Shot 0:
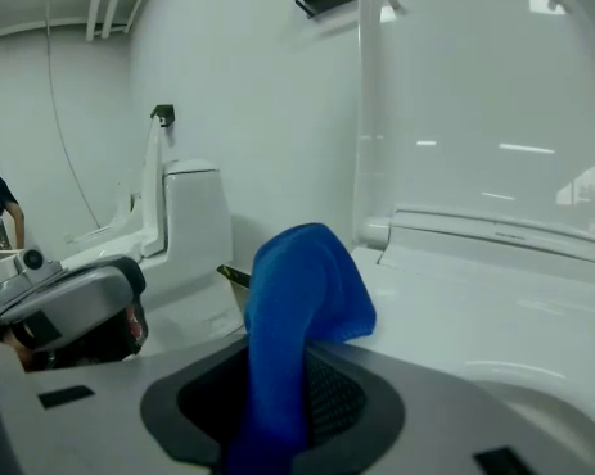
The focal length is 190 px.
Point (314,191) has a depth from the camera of 57.8 centimetres.
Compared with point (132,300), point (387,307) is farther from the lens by 7.0 centimetres.
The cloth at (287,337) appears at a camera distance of 9.2 centimetres.
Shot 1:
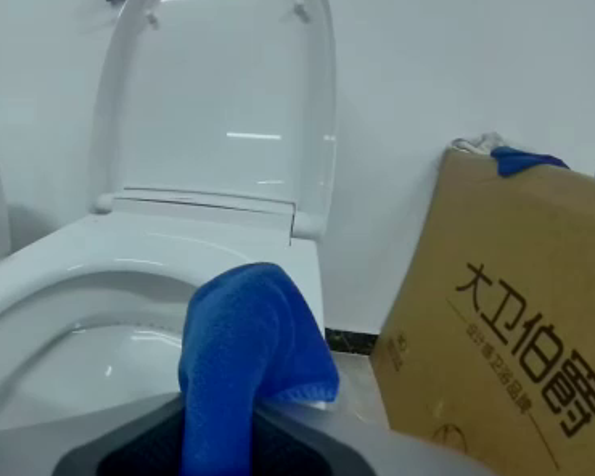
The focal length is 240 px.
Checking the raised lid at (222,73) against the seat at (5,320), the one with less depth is the seat.
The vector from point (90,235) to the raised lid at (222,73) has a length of 32.5 centimetres.
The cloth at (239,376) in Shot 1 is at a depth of 8.1 centimetres.
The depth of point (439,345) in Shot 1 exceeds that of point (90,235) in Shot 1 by 24.7 centimetres.
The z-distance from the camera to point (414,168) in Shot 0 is 23.1 centimetres.
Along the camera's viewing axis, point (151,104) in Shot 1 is 34.7 centimetres out.
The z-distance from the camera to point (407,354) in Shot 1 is 59.9 centimetres.
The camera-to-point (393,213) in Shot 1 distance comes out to 64.7 centimetres.
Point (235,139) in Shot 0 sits 69.8 centimetres from the camera.
